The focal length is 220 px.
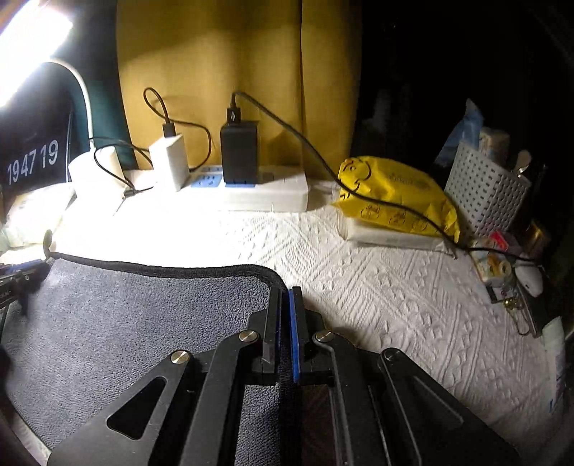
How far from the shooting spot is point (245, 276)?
17.1 centimetres

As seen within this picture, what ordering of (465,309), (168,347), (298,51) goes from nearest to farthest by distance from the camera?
(168,347) < (465,309) < (298,51)

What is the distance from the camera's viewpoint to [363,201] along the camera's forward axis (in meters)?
0.17

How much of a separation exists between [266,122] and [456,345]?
0.31 meters

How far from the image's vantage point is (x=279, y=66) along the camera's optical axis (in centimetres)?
19.5

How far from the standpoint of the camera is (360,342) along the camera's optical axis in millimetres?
138

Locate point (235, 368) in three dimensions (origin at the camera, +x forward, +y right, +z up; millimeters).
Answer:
(59, -15, -42)

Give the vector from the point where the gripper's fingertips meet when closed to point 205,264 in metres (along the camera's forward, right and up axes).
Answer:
(0.055, -0.071, 0.010)

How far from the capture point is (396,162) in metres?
0.22

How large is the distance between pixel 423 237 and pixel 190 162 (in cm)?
31.5

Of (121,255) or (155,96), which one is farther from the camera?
(155,96)

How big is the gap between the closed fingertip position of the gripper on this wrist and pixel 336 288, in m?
0.06

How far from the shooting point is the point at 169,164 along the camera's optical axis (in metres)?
0.21

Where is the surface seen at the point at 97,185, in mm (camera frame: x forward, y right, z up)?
(221, -263, 68)

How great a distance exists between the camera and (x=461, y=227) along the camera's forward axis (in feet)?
0.72

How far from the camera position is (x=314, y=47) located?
170mm

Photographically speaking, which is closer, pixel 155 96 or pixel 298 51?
pixel 298 51

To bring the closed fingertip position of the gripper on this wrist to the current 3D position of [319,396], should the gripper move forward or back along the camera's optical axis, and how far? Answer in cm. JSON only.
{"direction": "back", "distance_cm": 2.0}

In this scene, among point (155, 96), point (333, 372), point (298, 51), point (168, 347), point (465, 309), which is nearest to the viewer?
point (333, 372)

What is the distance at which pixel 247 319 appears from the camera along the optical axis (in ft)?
0.47

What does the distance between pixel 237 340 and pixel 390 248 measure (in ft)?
0.63

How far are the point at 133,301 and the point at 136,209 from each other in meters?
0.14

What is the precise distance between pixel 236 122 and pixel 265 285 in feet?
0.53

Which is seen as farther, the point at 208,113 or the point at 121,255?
the point at 208,113

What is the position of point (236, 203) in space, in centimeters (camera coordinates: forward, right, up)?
(24.1, -5.4, 3.5)

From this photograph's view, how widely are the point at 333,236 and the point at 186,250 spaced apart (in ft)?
0.48

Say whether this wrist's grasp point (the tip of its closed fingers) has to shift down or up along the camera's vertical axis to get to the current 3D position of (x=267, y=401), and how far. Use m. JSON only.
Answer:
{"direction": "down", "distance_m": 0.062}
